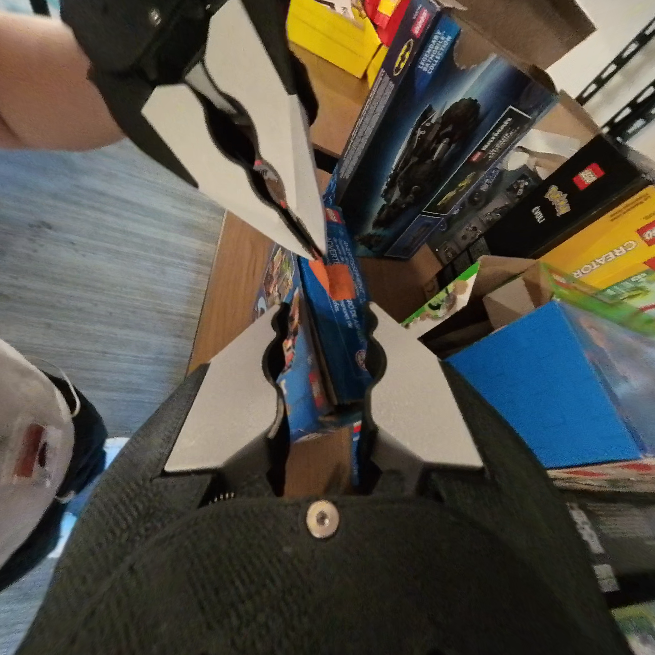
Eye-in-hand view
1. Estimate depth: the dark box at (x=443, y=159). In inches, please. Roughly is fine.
13 in.
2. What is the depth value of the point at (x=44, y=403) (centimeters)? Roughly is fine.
37 cm.
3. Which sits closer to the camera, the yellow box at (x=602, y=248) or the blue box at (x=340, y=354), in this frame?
The blue box.
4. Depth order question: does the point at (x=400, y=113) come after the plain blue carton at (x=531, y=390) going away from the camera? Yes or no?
Yes.
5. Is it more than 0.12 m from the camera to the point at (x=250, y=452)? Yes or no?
No.
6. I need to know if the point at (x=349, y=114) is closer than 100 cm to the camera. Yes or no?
Yes.
